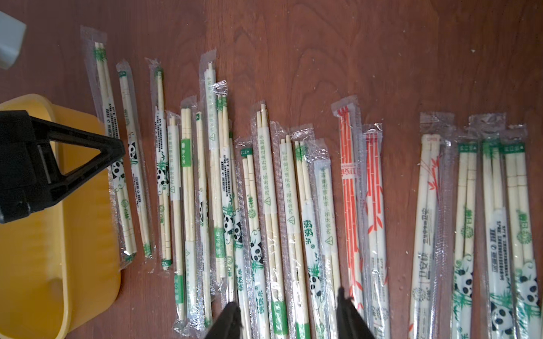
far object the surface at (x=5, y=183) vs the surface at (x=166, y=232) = the surface at (x=166, y=232)
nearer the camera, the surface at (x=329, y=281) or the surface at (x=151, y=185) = the surface at (x=329, y=281)
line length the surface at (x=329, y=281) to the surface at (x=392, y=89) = 14.9 centimetres
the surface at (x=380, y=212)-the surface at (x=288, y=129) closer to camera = the surface at (x=380, y=212)
